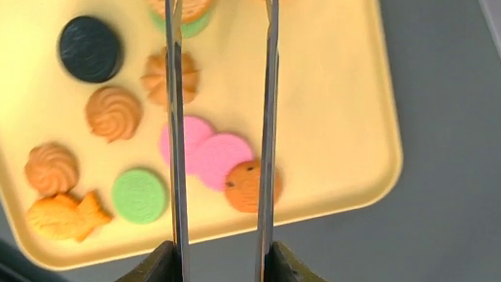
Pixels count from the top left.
Where would you grab the orange cookie at x=60, y=218, its right or left side, to pull it out toward the nearest side edge of the image?
=> left
From the camera's view, which of left or right makes the statement 'the orange cookie at x=60, y=218 lies to the ___ of the green cookie at x=138, y=191' true?
=> left
For the slowest grab of the black cookie at x=90, y=48, should the gripper parked at the right or left edge of the picture be used?
=> right
Is the green cookie at x=138, y=191 closest to the left or right edge of the photo?
=> left
Someone facing the camera is told to glance toward the orange tray at x=2, y=23. With 12 o'clock straight ahead, should they glance nearer 3 o'clock or 9 o'clock?
=> 3 o'clock
For someone behind the camera facing the same way, is the black cookie at x=90, y=48 on their left-hand side?
=> yes
